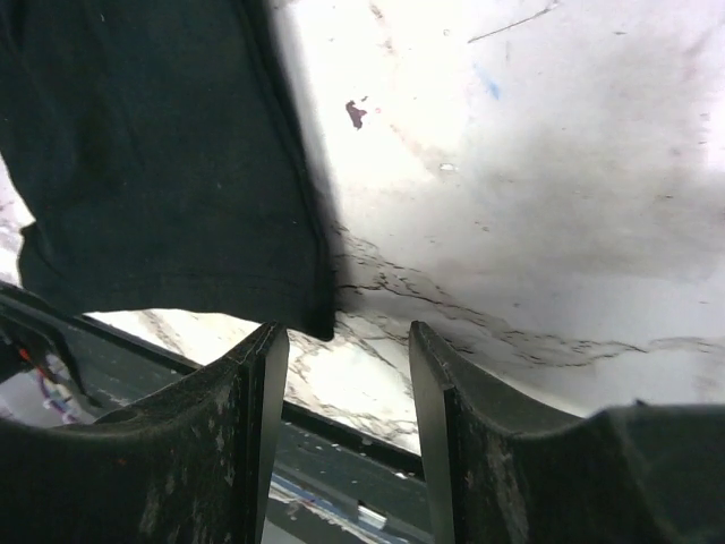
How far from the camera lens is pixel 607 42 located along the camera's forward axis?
0.086 metres

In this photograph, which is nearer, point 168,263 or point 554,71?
point 554,71

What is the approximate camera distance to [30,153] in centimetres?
19.3

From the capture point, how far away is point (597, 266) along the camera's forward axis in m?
0.109

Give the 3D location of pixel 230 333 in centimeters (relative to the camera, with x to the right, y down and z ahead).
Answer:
(-6.6, 2.9, 21.8)

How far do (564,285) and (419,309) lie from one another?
4.7 cm

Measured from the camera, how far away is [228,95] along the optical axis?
13.3 centimetres

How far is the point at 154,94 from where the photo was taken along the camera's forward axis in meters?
0.149

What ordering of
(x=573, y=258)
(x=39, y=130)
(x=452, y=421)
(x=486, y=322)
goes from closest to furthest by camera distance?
(x=452, y=421)
(x=573, y=258)
(x=486, y=322)
(x=39, y=130)

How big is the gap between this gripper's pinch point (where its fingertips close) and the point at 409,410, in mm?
49

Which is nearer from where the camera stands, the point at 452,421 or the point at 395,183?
the point at 452,421

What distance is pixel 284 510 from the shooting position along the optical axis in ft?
0.942

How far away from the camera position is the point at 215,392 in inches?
3.40

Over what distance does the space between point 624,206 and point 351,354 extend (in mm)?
110

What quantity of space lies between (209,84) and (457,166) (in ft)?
0.262

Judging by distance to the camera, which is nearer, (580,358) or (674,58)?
(674,58)

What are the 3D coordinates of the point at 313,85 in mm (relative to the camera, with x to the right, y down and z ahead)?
(-15, -53, 124)

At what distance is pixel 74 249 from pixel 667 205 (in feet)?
0.784

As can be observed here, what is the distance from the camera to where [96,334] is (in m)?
0.323

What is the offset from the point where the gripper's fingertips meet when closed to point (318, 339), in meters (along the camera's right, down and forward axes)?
(-0.012, 0.005, 0.023)

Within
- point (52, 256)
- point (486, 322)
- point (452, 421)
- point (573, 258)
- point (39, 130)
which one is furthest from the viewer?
point (52, 256)

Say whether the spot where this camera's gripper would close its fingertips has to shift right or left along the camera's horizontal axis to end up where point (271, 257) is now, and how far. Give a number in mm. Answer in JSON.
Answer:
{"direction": "left", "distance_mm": 29}

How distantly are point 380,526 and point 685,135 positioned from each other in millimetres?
230

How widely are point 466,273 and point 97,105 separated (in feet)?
0.487

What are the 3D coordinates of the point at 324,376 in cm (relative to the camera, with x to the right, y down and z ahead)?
(-1.8, 4.4, 19.4)

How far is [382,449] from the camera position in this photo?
0.203m

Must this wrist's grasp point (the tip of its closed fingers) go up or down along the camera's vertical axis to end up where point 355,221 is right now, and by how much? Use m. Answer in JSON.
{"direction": "up", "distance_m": 0.036}
